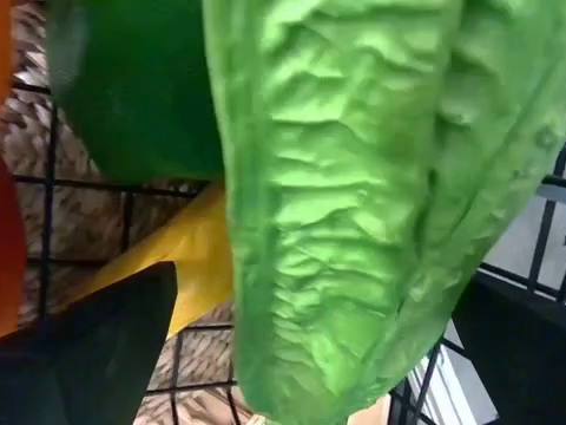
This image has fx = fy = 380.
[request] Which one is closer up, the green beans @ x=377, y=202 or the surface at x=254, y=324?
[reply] The green beans @ x=377, y=202 sits closer.
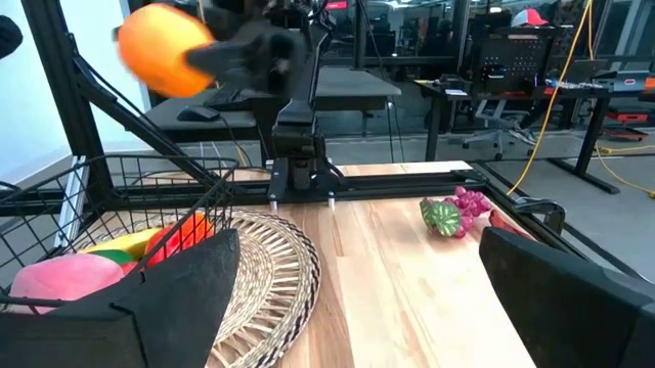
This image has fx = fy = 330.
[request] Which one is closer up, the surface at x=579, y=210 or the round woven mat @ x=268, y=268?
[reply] The round woven mat @ x=268, y=268 sits closer.
